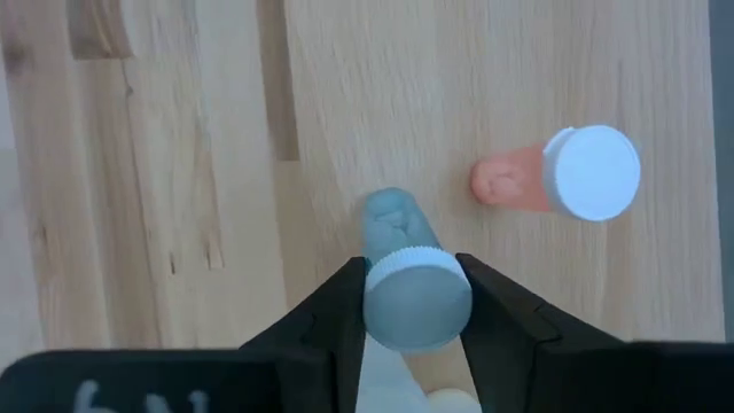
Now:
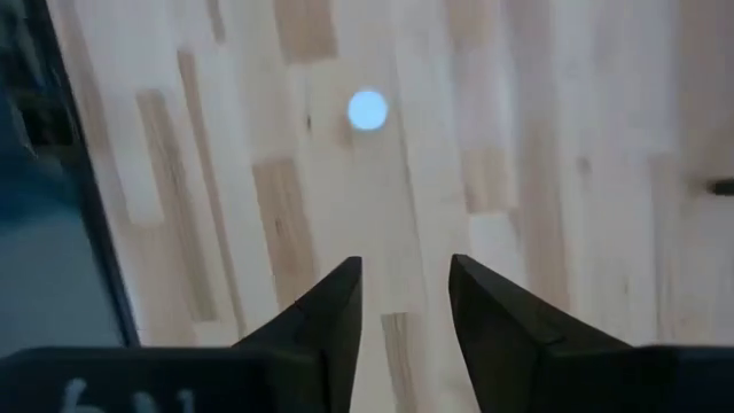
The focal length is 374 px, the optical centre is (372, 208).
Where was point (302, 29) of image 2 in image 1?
out of view
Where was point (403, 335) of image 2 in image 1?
out of view
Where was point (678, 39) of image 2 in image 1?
[289, 250]
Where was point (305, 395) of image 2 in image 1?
on the gripper
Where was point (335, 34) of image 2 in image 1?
out of view
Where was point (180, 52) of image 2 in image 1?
out of view
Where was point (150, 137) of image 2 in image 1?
out of view
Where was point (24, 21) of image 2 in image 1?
out of view
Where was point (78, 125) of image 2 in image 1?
out of view
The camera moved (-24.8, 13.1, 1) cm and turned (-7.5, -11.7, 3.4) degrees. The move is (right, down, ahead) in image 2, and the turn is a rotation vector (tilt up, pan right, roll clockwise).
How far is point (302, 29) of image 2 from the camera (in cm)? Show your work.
Same point in image 1: out of view, so can't triangulate
Depth by eye ≈ 30.5 cm
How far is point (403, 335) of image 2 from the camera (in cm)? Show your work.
Same point in image 1: out of view, so can't triangulate
Depth by eye ≈ 34.4 cm
